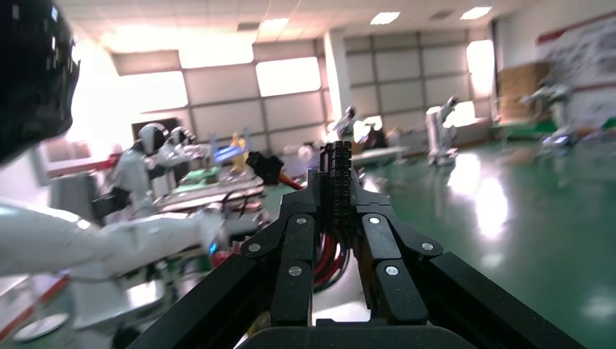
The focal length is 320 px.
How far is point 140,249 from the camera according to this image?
0.639 meters

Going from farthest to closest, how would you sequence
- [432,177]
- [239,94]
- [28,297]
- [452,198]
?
[239,94], [432,177], [452,198], [28,297]

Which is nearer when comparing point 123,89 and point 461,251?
point 461,251

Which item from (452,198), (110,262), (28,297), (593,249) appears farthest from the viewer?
(452,198)

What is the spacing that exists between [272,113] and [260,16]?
1.983 meters

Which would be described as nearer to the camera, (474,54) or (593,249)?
(593,249)

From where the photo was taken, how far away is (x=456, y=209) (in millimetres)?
3745

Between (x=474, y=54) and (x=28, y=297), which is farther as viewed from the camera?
(x=474, y=54)

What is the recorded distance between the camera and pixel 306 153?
614.6 cm

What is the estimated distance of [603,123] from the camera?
209.19 inches

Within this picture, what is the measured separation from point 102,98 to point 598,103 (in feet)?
27.179

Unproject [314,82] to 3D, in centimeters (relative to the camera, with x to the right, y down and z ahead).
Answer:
(7.7, -202.9, 672.9)

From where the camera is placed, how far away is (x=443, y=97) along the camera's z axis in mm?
6901

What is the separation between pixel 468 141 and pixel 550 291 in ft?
17.775

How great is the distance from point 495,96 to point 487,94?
0.543 feet

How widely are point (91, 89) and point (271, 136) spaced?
3177 mm

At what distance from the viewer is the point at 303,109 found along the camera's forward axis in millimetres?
6760

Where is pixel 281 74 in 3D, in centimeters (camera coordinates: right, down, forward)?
(-60.1, -214.2, 654.9)

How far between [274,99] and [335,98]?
1276mm

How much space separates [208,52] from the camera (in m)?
6.104

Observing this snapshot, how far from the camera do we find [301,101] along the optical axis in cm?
673.1

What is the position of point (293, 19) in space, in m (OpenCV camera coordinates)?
(-0.299, -2.704, 5.399)

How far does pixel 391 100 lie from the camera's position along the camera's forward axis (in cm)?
675.5
